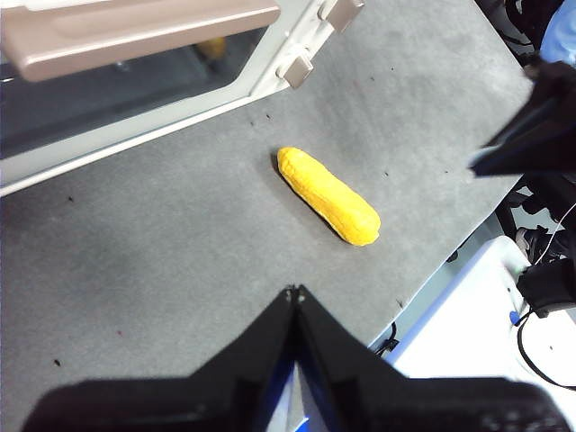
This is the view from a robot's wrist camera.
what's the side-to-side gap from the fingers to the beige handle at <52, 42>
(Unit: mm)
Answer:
left by 89
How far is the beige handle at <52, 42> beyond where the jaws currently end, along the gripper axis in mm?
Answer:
57
